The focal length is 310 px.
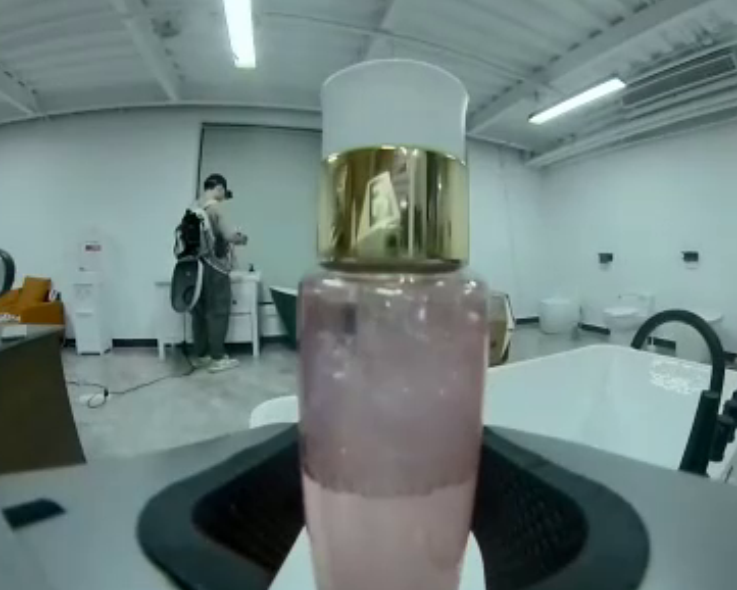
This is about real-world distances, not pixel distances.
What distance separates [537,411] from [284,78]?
140.88 inches

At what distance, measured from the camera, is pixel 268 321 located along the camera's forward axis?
341.9 cm

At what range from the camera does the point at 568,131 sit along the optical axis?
341.2 centimetres

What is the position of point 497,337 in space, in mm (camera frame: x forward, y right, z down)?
(2523, 1107, 379)

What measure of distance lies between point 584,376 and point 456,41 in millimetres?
2748

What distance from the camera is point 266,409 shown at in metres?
0.751

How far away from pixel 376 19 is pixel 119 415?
338.4 centimetres

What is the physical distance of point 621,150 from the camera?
2.843m

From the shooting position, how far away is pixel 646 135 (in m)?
2.479

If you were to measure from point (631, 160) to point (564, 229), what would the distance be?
1.337m

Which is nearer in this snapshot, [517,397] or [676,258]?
[517,397]

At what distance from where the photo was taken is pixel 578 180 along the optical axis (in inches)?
138.49

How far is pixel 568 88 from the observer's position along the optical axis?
2.428 m

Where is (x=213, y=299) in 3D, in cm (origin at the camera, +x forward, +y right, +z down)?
(264.9, -139.7, 4.4)

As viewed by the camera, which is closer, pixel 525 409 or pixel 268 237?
pixel 525 409

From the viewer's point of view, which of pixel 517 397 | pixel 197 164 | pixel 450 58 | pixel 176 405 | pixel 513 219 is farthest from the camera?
pixel 513 219

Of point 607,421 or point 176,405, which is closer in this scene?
point 607,421

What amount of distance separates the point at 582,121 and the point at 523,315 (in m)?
2.805

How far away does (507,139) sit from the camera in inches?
146.68

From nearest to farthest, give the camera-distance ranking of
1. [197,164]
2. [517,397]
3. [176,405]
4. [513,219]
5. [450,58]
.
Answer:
1. [517,397]
2. [176,405]
3. [450,58]
4. [197,164]
5. [513,219]

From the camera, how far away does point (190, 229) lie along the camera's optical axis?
2506 mm

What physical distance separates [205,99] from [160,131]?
66.6 cm

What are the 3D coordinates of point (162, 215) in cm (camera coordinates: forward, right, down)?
(309.5, -233.2, -87.1)
